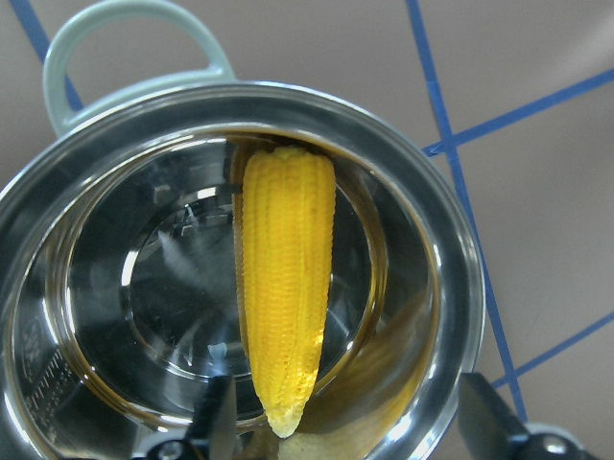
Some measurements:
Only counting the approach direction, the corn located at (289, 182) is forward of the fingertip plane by 6.9 cm.
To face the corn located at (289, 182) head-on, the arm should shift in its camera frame up.
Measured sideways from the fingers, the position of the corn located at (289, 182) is 2.3 cm left.
